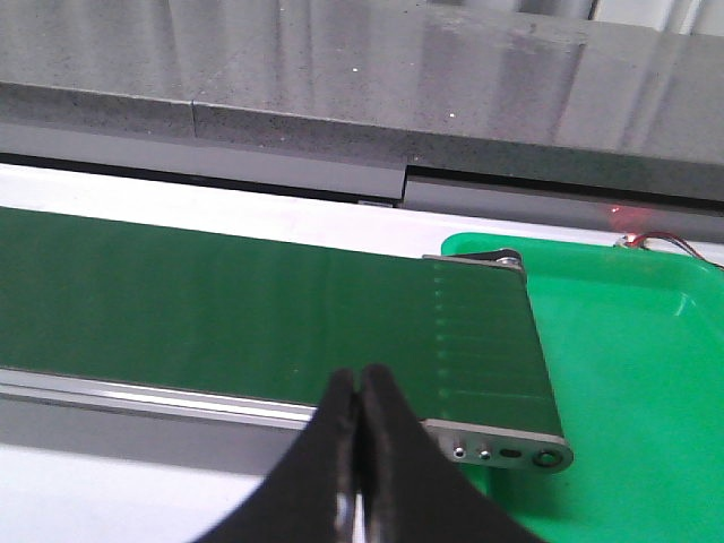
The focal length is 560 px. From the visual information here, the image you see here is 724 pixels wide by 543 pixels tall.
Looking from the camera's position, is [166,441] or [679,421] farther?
[679,421]

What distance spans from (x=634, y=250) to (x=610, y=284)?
0.039 meters

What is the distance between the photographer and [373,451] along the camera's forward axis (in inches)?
3.26

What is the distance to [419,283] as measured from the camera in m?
0.399

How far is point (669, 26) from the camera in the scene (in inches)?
40.79

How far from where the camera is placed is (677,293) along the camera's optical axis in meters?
0.523

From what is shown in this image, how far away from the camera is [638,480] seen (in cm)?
36.0

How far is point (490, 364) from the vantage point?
1.114 ft

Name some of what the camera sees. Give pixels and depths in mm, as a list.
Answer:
- bright green tray (634,362): 452 mm

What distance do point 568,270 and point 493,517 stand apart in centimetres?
49.8

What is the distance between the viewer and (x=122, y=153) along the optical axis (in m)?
0.603

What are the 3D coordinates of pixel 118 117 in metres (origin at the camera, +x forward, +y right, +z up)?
(0.568, -0.243, 0.143)

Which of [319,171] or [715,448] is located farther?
[319,171]

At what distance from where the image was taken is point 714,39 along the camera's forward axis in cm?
103.8

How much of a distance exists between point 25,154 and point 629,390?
25.08 inches

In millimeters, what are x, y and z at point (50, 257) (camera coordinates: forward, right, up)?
(385, -211, 1)

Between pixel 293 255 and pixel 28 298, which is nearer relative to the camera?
pixel 28 298

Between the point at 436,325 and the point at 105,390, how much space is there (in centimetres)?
20.0
